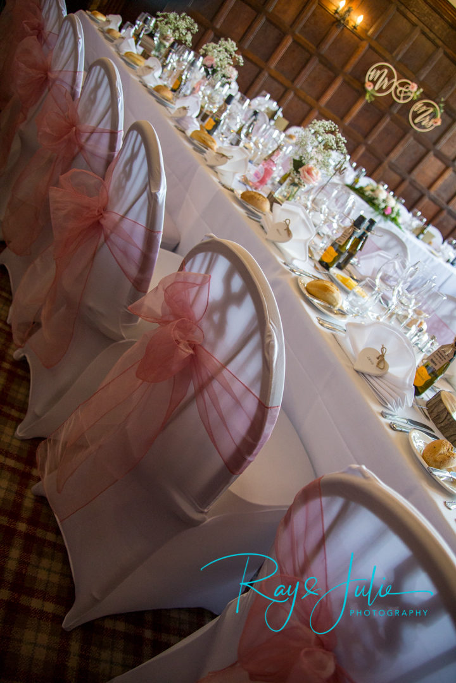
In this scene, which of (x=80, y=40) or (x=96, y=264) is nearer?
(x=96, y=264)

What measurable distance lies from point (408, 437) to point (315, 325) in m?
0.44

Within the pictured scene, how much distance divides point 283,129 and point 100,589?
5341 millimetres

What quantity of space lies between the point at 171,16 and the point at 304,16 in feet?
9.49

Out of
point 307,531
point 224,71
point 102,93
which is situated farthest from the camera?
point 224,71

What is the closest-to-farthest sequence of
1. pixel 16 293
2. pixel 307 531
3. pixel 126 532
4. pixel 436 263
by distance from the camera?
pixel 307 531 < pixel 126 532 < pixel 16 293 < pixel 436 263

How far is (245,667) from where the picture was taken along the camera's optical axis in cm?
69

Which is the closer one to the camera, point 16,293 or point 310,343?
point 310,343

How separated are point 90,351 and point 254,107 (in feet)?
12.5

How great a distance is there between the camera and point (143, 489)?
1.13 metres

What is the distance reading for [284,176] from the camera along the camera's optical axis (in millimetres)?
2857

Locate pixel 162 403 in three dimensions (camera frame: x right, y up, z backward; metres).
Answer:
(-0.13, -0.13, -1.03)

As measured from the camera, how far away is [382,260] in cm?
298

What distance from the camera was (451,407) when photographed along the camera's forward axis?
1.41 m

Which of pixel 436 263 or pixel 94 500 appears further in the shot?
pixel 436 263

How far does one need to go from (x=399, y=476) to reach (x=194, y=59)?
399 cm

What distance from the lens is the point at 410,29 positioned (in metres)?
6.38

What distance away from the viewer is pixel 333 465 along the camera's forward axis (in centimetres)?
134

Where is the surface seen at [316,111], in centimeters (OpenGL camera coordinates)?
(120, 312, -682)

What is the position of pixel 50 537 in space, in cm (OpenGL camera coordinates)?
(-51, -57, -146)

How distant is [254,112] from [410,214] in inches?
121

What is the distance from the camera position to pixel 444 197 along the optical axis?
7289mm

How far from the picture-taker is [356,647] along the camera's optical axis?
0.59 metres
